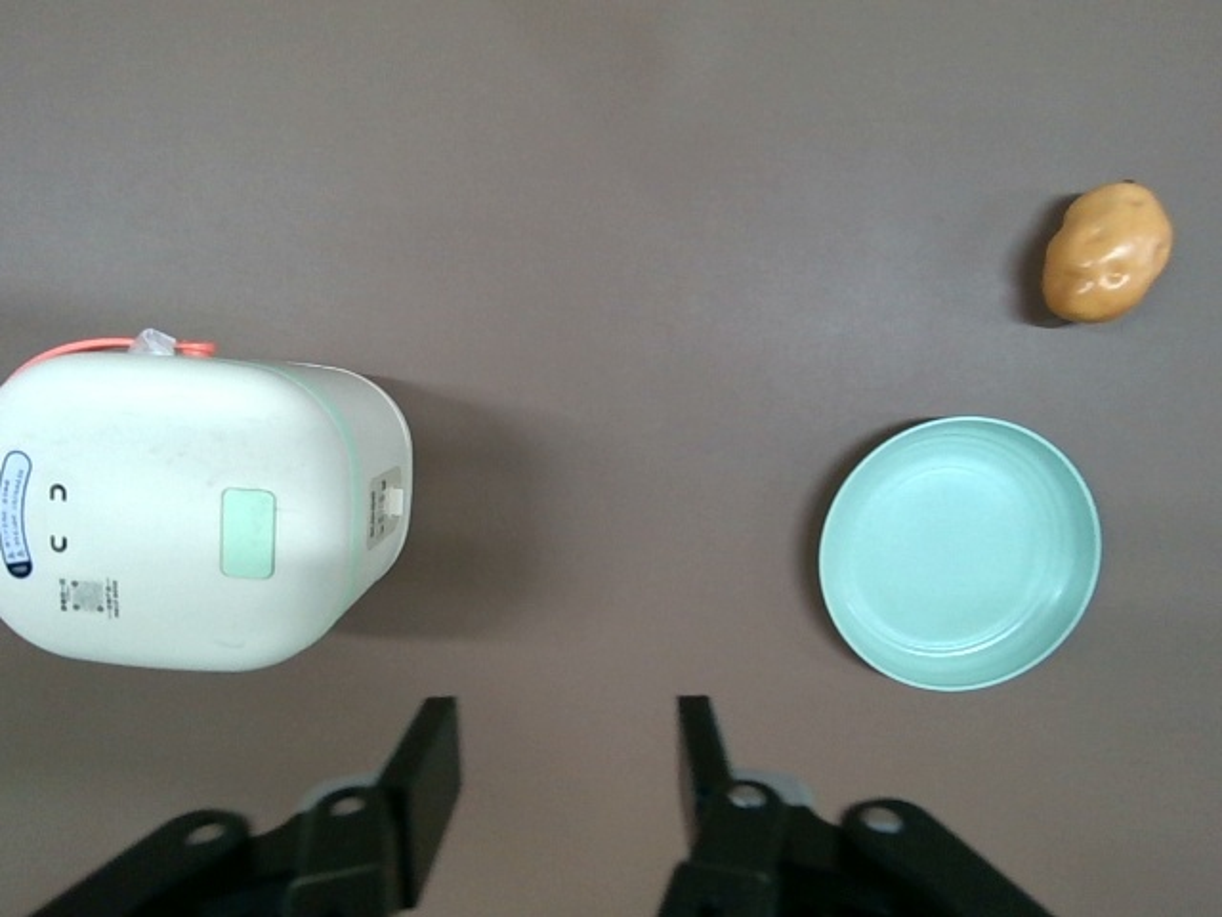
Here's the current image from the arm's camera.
Could a parallel gripper set to 5 cm close around the pale mint-green button at 249,511? yep
Depth reading at the pale mint-green button at 249,511, in cm? Digits only. 35.7
How far does the pale mint-green button at 249,511 extend at its longest, in cm? Digits only. 4.4
